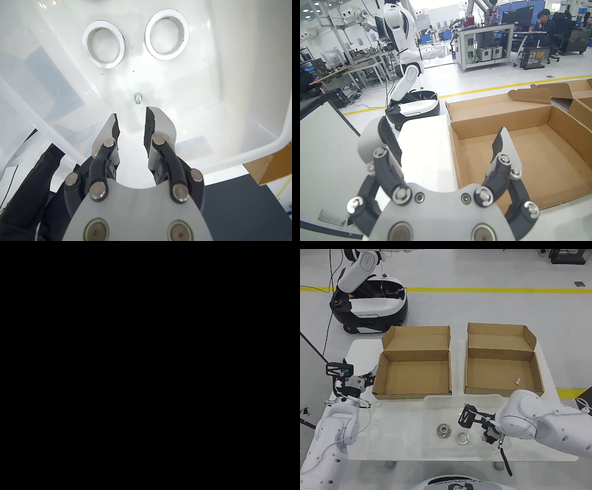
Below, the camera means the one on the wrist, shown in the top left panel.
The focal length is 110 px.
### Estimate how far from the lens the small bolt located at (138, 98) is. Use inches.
I'd say 6.5 in.

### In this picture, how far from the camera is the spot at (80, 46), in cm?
13.4 cm.

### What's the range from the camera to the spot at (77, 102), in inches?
The depth is 6.8 in.

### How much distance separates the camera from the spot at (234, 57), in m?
0.141 m from the camera.

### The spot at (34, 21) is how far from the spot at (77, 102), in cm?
10.9 cm or so.

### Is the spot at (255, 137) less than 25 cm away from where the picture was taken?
Yes.

